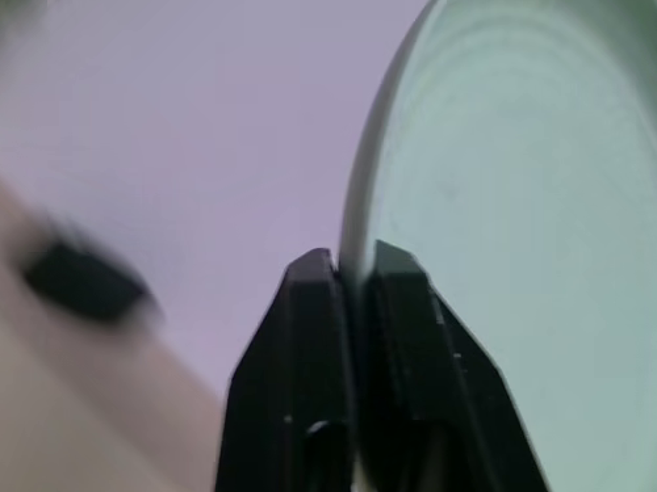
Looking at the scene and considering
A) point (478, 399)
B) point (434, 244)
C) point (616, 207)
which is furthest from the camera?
point (616, 207)

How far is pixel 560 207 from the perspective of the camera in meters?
0.157

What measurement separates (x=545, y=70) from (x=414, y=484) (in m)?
0.132

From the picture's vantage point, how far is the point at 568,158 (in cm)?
16.1

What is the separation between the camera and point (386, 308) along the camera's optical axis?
7.3 cm

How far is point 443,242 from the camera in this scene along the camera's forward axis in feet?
0.417

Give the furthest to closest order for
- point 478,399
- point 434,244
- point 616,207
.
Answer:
point 616,207 → point 434,244 → point 478,399

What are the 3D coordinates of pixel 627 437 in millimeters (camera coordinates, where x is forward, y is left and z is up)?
(163, -90, -58)

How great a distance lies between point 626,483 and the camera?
0.158 m

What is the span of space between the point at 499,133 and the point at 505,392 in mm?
92

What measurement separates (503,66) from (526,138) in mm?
21

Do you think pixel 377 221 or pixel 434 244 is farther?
pixel 434 244

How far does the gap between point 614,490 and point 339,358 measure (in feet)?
0.430

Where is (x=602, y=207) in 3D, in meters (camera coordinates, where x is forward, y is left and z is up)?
(0.170, -0.087, 0.012)

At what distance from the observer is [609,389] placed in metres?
0.161

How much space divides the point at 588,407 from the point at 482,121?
0.087 m

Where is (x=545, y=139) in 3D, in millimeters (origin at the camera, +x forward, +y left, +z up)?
(155, -63, 31)

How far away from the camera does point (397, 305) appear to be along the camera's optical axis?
0.242 ft

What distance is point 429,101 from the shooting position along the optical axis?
12.6 centimetres

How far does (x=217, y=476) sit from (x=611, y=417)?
0.141 m

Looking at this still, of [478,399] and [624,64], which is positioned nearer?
[478,399]

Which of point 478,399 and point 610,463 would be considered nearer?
point 478,399

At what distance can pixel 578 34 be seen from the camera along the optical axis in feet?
0.533
